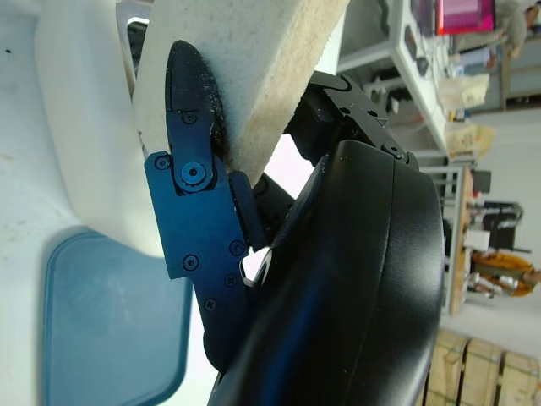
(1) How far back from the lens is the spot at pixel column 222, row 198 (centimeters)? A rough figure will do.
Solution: 7
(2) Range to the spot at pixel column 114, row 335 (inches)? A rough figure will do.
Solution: 13
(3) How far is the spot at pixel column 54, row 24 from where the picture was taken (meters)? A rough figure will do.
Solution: 0.19
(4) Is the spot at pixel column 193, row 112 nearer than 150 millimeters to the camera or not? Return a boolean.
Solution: True
